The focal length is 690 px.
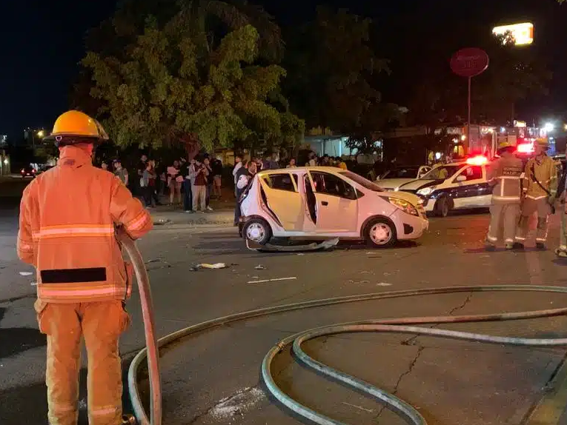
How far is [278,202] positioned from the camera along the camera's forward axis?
530 inches

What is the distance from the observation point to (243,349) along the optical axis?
645 cm

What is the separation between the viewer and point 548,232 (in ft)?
48.3

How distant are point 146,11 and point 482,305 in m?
21.0

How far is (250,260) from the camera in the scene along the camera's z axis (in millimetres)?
12187

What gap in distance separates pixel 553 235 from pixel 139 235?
11986 millimetres

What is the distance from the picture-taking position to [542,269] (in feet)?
33.7

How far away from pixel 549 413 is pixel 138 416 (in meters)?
2.83

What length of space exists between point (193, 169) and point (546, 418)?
18284 millimetres

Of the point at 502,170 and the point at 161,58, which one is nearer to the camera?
the point at 502,170

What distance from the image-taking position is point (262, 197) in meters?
13.6

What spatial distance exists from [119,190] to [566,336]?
15.3 feet

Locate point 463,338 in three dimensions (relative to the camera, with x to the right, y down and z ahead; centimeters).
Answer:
(170, 118, 647)

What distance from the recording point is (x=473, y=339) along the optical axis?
640 cm

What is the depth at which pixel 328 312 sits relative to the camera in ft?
25.8

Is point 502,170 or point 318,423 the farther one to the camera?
point 502,170

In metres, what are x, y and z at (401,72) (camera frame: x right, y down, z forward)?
(6.17, -7.35, 36.08)

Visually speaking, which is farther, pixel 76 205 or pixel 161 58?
pixel 161 58

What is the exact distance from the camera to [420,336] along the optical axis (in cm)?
677

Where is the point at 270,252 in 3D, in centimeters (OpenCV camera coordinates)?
(-26, 77, 1311)

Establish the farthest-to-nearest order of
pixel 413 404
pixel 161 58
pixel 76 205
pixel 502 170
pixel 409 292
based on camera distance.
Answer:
pixel 161 58
pixel 502 170
pixel 409 292
pixel 413 404
pixel 76 205

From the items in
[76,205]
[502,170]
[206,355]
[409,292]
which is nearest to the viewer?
[76,205]

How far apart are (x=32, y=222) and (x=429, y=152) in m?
35.8
